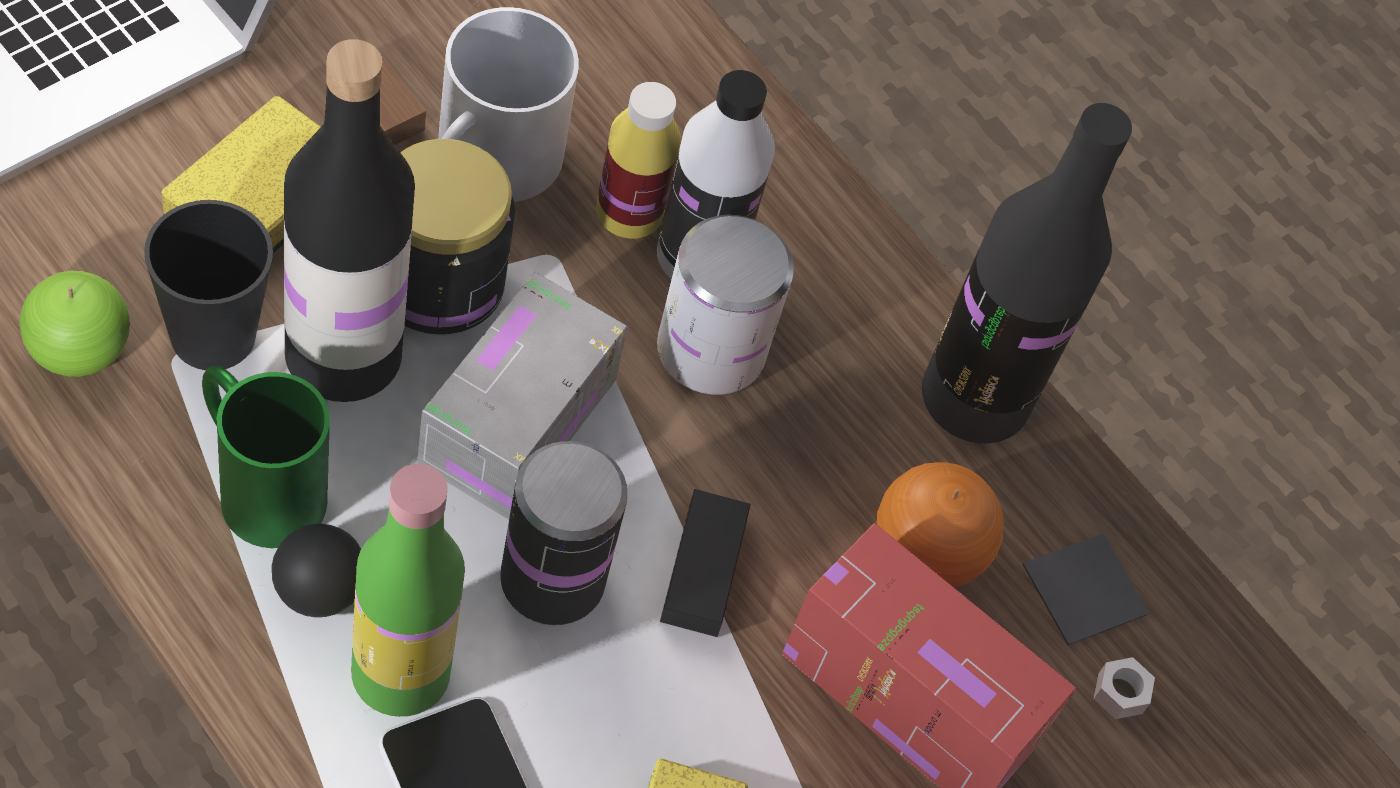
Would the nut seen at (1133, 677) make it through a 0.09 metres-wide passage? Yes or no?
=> yes
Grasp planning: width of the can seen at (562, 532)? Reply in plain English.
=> Close to 0.06 metres.
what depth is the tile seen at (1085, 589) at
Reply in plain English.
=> Roughly 1.54 metres from the viewpoint.
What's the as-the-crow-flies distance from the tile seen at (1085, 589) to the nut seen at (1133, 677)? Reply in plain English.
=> It's about 0.07 metres.
